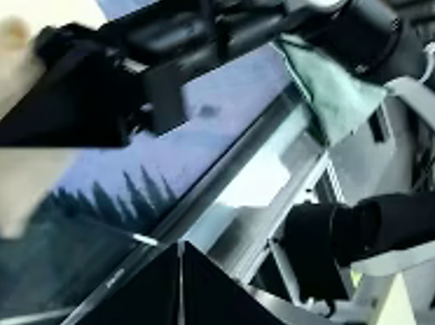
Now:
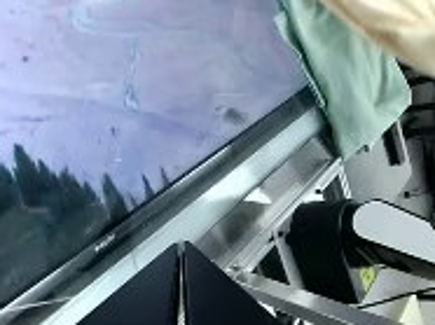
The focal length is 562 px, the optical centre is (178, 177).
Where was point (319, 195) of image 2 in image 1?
[309, 194]
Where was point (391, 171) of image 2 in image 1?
[376, 152]
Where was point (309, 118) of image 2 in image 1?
[298, 114]
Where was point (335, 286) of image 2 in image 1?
[329, 283]
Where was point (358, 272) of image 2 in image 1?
[349, 271]
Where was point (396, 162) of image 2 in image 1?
[380, 139]
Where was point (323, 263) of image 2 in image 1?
[317, 263]
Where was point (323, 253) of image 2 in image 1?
[317, 254]
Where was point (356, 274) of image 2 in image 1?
[348, 271]
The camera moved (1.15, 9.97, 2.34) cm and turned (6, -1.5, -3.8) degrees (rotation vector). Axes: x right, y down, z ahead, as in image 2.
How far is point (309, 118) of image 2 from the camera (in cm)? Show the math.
Match in image 1: (298, 114)
Lens distortion: small
Corrected for the turn = (298, 114) rotated by (-6, 1.5, 3.8) degrees = (315, 181)
Shift in y = 181 - 118 = 63 px
Pixels from centre = 181 - 177 = 4 px
Depth = (focal length * move down - pixels from centre * move ahead) / shift = (562 * 9.97 - 4 * 2.34) / 63 = (5603.14 - 9.36) / 63 = 5593.78 / 63 = 88.8 cm
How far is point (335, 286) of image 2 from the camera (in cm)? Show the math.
Match in image 1: (329, 283)
Lens distortion: small
Corrected for the turn = (329, 283) rotated by (-6, 1.5, 3.8) degrees = (340, 357)
Shift in y = 357 - 286 = 71 px
Pixels from centre = 357 - 177 = 180 px
Depth = (focal length * move down - pixels from centre * move ahead) / shift = (562 * 9.97 - 180 * 2.34) / 71 = (5603.14 - 421.2) / 71 = 5181.94 / 71 = 73.0 cm
